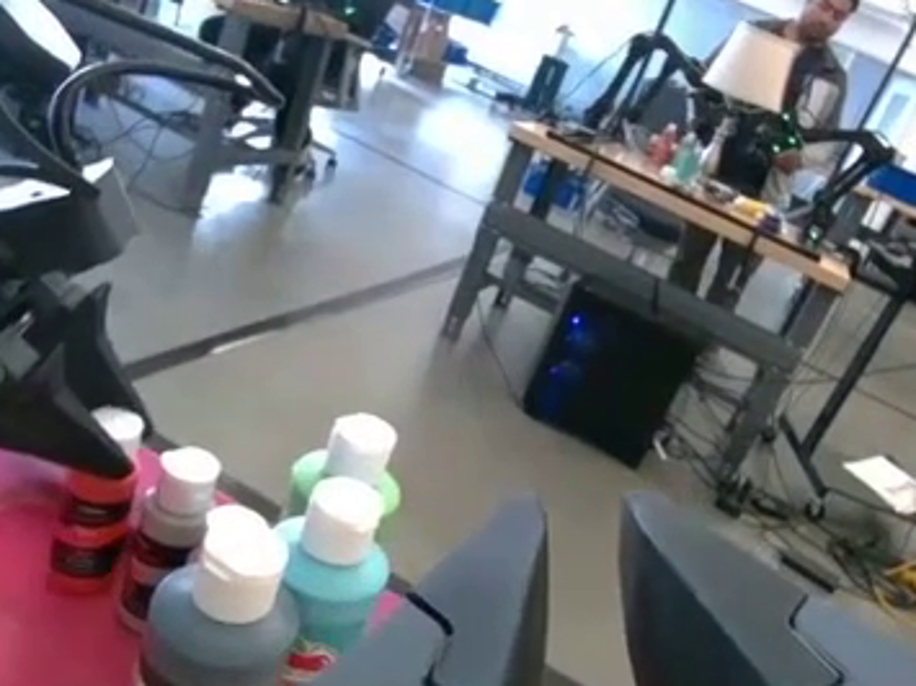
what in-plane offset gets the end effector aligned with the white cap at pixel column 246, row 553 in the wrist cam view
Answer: 9.9cm to the left / 8.9cm down
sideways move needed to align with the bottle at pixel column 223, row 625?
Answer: 10.7cm to the left
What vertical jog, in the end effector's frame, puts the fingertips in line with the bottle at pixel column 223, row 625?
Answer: 11.2cm down
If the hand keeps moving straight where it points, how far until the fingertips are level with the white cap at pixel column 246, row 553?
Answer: 13.9cm
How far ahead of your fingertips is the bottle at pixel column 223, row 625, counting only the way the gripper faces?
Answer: 13.2cm
